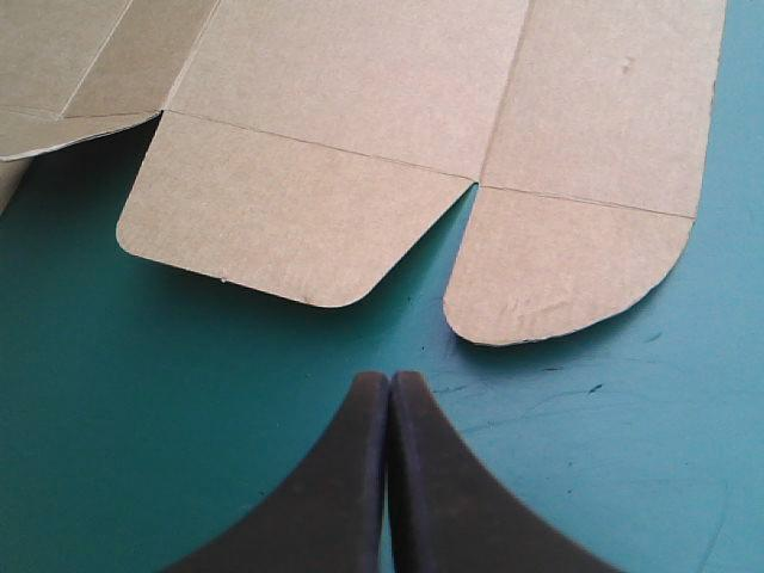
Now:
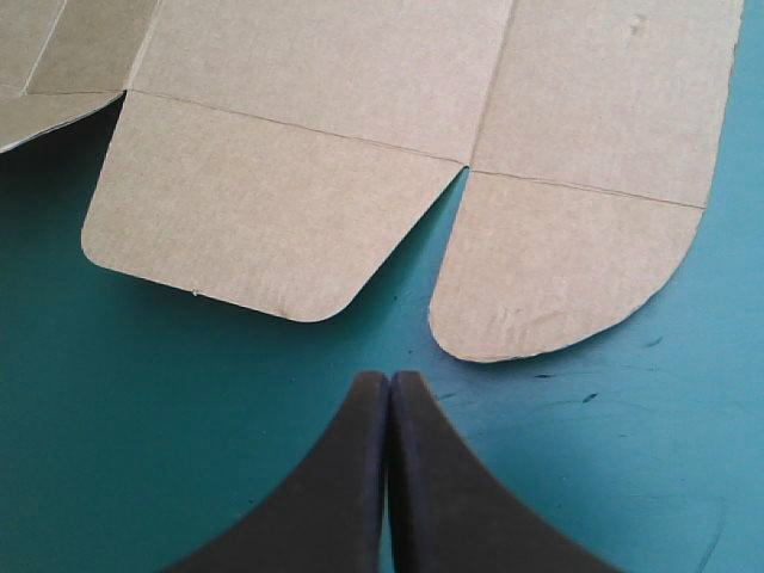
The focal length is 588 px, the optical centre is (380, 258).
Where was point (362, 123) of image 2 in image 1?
[380, 144]
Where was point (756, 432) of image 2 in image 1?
[753, 418]
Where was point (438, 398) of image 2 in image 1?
[450, 391]
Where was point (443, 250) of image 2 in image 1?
[455, 254]
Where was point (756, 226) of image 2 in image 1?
[742, 233]
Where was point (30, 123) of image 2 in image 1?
[71, 134]
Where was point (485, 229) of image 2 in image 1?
[494, 235]
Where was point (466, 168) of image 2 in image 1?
[475, 184]
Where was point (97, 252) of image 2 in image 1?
[131, 243]
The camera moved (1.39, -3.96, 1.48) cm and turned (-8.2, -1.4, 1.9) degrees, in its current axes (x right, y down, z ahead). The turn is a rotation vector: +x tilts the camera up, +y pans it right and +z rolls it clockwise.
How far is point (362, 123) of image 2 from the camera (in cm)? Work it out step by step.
Match in image 1: (380, 144)
Lens distortion: small
Corrected for the turn = (380, 144) rotated by (8.2, 1.4, -1.9) degrees = (389, 53)
Disparity in y = 53 − 123 = -70 px
Pixels from centre = 53 − 258 = -205 px
Depth = (focal length × move down − pixels from centre × move ahead) / disparity = (588 × (-3.96) − (-205) × 1.48) / (-70) = (-2328.48 − (-303.4)) / (-70) = -2025.08 / (-70) = 28.9 cm
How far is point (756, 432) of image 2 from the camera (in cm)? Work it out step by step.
Match in image 1: (753, 418)
Lens distortion: small
Corrected for the turn = (753, 418) rotated by (8.2, 1.4, -1.9) degrees = (767, 320)
Disparity in y = 320 − 432 = -112 px
Pixels from centre = 320 − 258 = 62 px
Depth = (focal length × move down − pixels from centre × move ahead) / disparity = (588 × (-3.96) − 62 × 1.48) / (-112) = (-2328.48 − 91.76) / (-112) = -2420.24 / (-112) = 21.6 cm
